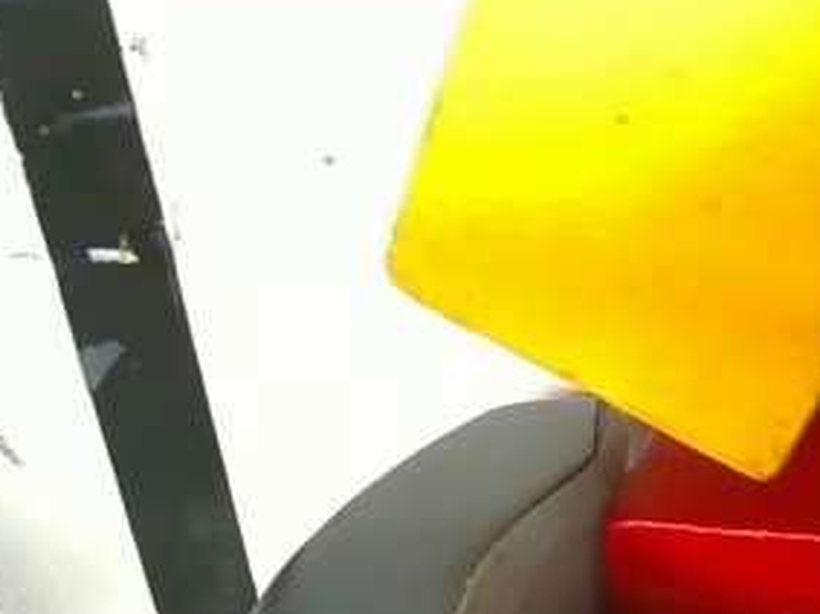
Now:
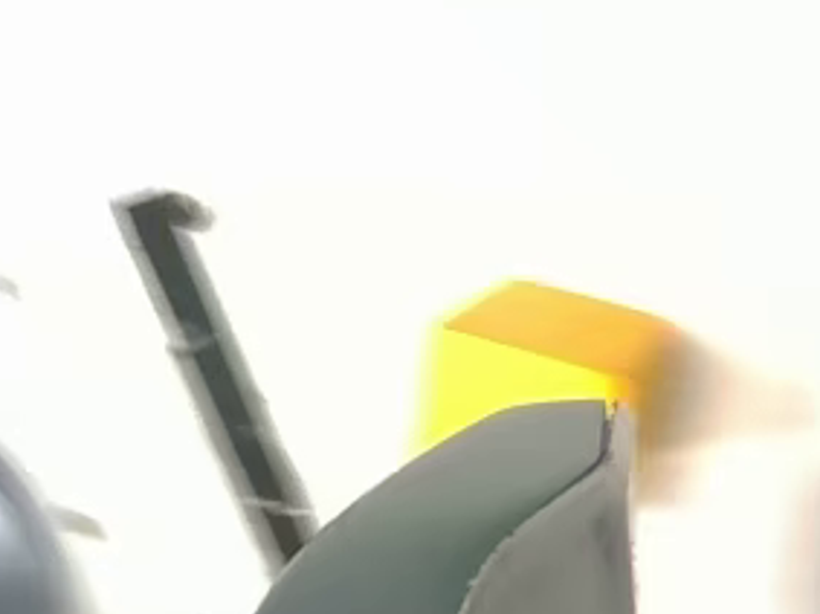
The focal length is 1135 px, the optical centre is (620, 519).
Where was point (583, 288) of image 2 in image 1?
out of view
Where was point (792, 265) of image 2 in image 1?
out of view
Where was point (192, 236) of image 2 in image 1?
out of view
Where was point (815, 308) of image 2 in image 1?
out of view
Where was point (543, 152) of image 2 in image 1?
out of view
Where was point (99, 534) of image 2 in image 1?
out of view
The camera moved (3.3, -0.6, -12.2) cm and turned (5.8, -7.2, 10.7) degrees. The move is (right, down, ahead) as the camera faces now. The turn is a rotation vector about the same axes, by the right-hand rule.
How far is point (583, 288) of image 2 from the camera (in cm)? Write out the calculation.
Same point in image 1: out of view, so can't triangulate
Depth by eye ≈ 24.0 cm
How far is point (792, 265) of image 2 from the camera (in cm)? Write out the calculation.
Same point in image 1: out of view, so can't triangulate
Depth by eye ≈ 22.5 cm
